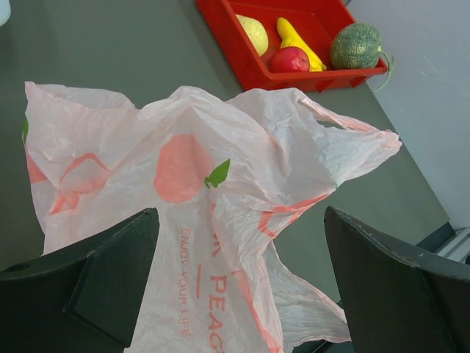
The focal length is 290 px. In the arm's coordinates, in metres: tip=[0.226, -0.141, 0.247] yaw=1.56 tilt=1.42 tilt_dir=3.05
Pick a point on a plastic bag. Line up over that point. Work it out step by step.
Plastic bag: at (106, 159)
Spot straight below the gripper: (150, 285)
Gap right in the image: about -0.073 m
Gap up in the image: about 0.063 m
Image right, in the arm's axes = (cos(yaw), sin(yaw)) = (cos(1.56), sin(1.56)) = (0.011, 1.000)
Image up, in the arm's axes = (-sin(yaw), cos(yaw)) = (-1.000, 0.011)
Move = gap right * image right + gap up * image up = -0.073 * (0.011, 1.000) + 0.063 * (-1.000, 0.011) = (-0.064, -0.072) m
Goal = tip + move = (0.226, -0.141) + (-0.064, -0.072) = (0.162, -0.213) m
Distance to move = sqrt((-0.064)^2 + (-0.072)^2) = 0.096 m
Already lined up (within 0.02 m)? 0.096 >= 0.02, so no
